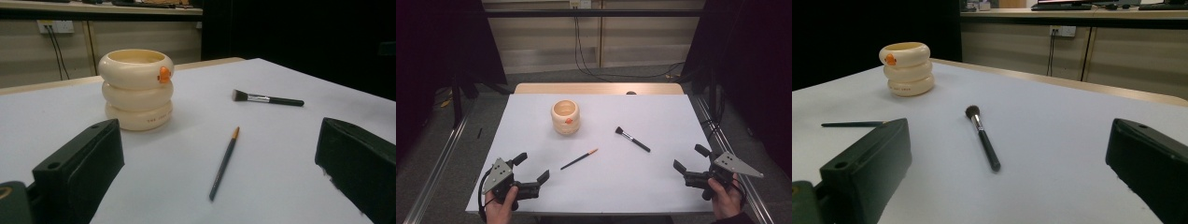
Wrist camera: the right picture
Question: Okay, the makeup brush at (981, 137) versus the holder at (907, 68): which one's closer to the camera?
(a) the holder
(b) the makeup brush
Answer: b

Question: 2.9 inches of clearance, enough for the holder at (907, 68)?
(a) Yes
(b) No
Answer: b

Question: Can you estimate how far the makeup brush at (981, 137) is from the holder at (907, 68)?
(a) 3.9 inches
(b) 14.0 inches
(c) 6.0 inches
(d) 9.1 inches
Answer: d

